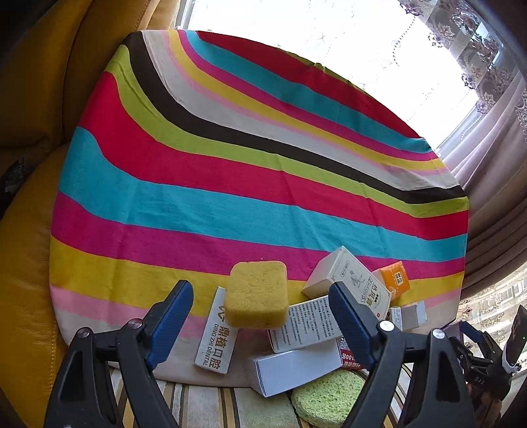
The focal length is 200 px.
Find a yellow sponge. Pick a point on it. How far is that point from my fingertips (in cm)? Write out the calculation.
Where the fingertips would meet: pixel (259, 280), depth ≈ 13.1 cm
Yellow sponge: pixel (257, 302), depth ≈ 14.0 cm
Ahead = object depth - fingertip depth = 14.0 - 13.1 = 0.9 cm
Right of the fingertips ≈ -0.2 cm
Down from the fingertips ≈ 1.9 cm
Straight-line distance = √(ahead² + right² + down²) = √(0.9² + (-0.2)² + 1.9²) = 2.1 cm
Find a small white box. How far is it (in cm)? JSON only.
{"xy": [275, 373], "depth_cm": 13.3}
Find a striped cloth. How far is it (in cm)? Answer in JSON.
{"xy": [214, 152], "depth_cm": 28.6}
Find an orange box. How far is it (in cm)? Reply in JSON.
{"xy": [392, 275], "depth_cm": 24.7}
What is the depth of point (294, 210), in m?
0.278
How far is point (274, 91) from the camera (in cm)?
41.6
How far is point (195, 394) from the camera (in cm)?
13.0
